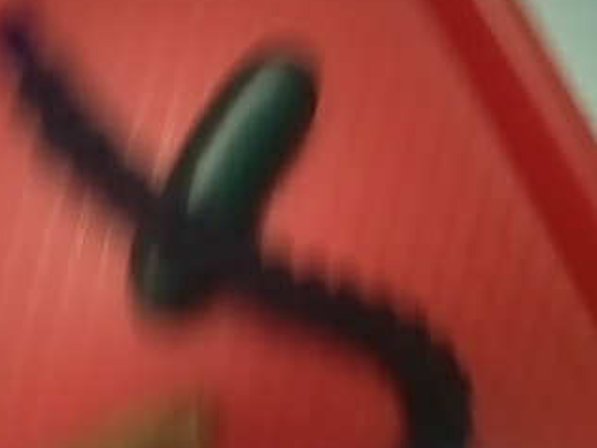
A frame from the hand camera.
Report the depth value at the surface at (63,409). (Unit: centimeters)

about 16.6 centimeters

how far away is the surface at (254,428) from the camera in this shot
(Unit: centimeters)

about 17.5 centimeters

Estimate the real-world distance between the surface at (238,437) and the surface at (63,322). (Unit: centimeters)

about 6.1 centimeters

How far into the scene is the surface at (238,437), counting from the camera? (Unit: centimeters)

about 17.4 centimeters

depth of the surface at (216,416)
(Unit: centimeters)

about 17.4 centimeters

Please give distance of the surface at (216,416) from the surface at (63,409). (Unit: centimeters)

about 4.4 centimeters

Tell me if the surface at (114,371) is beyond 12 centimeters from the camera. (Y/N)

Y

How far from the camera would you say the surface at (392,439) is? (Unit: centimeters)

about 18.2 centimeters

